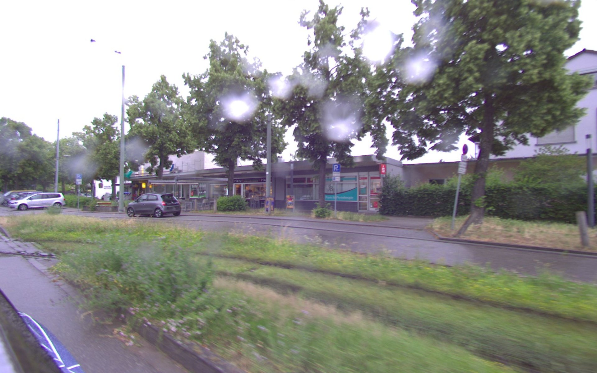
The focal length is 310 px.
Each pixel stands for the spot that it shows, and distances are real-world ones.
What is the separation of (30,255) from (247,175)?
23.7 meters

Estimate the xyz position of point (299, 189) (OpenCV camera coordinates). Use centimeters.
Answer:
(56, 35, 3102)

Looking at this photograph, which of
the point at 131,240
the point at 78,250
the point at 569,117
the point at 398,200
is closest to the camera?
the point at 78,250

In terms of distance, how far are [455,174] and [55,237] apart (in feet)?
75.2

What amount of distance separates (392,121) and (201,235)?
12.2 metres

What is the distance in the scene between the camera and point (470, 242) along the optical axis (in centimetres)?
982

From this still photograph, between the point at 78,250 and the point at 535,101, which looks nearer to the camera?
the point at 78,250

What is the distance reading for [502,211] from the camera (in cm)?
1586

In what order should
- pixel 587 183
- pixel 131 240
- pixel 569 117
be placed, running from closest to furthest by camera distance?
pixel 131 240, pixel 569 117, pixel 587 183

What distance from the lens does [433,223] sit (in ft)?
45.7

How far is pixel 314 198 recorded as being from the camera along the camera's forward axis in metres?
25.5

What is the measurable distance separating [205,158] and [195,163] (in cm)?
206

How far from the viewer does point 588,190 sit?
1381 centimetres

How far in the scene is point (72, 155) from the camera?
4255 centimetres

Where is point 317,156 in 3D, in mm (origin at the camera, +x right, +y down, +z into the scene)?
(1289, -1537, 16822)

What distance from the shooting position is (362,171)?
22395 millimetres

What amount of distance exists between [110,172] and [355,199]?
31.0 metres

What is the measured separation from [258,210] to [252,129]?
7970 mm

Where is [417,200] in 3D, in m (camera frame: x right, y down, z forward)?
(7.46, 0.85, 18.79)

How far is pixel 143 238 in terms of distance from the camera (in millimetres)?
9096

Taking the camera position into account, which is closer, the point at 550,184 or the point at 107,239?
the point at 107,239

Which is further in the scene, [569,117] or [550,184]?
[550,184]

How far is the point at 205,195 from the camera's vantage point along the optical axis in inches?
1422
